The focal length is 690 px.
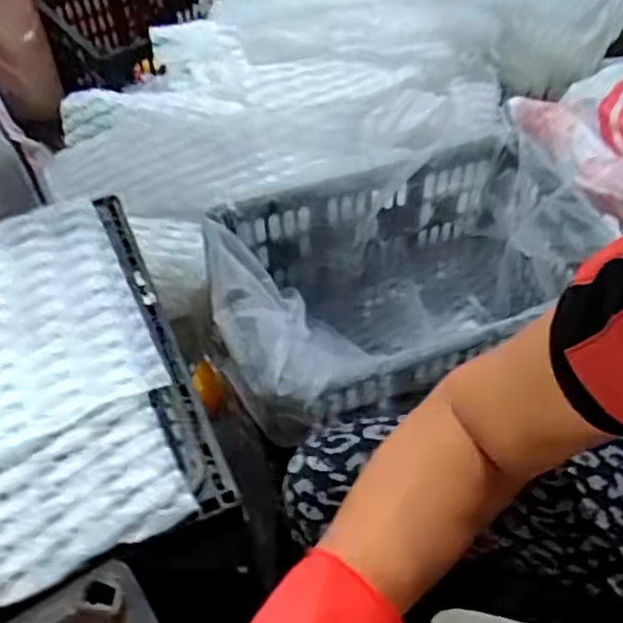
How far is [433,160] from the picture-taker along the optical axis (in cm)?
101.2

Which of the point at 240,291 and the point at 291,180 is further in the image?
the point at 291,180

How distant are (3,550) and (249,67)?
873 mm

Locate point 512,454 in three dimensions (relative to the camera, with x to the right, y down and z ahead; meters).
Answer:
(0.115, 0.082, 0.399)

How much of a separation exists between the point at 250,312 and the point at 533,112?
0.82m

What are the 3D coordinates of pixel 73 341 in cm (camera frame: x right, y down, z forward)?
(-20.9, 2.6, 60.8)

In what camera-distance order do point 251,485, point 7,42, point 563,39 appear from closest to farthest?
point 251,485
point 563,39
point 7,42

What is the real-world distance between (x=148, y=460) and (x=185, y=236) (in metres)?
0.64

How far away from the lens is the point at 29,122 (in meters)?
1.74

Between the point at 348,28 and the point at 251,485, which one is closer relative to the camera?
the point at 251,485

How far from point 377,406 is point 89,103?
0.75m

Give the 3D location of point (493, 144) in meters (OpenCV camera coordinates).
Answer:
(0.270, -0.247, 1.022)

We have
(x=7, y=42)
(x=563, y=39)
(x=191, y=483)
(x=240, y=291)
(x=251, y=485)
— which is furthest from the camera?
(x=7, y=42)

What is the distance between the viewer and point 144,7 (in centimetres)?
172.2

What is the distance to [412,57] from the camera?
1252 mm

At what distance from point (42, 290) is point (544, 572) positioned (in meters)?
0.49

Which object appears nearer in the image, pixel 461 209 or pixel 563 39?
pixel 461 209

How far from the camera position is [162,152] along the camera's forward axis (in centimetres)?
113.4

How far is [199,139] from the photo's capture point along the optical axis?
44.63 inches

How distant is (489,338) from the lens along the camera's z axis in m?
0.81

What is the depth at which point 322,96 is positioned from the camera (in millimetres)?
1144

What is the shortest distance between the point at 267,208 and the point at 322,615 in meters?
0.71

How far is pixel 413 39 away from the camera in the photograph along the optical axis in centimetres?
127.1
